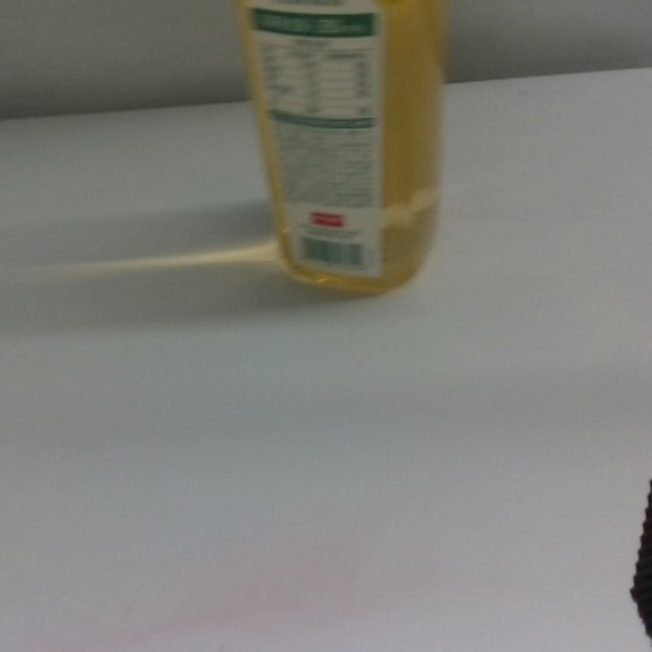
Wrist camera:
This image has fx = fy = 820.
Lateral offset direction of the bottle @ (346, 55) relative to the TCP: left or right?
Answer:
right
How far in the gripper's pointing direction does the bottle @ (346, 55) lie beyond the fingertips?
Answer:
about 0.160 meters
